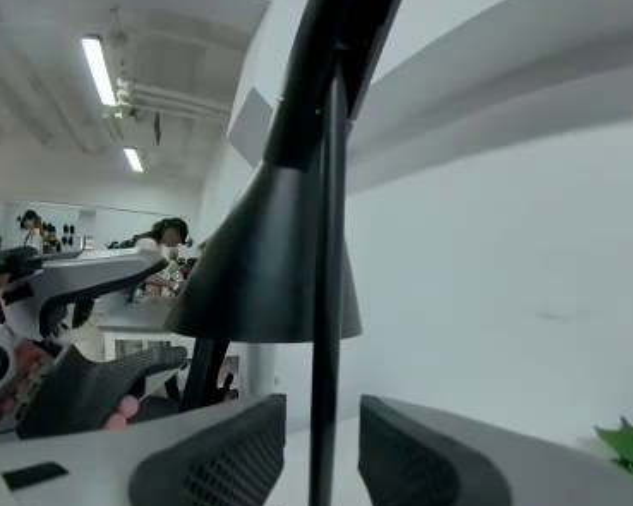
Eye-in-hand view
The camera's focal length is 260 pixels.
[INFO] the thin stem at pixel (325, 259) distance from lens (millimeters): 110
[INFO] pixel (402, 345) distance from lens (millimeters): 536
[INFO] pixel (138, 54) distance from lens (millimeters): 1955
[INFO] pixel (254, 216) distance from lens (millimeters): 124
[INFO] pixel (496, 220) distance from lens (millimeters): 390
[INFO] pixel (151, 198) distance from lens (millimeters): 4595
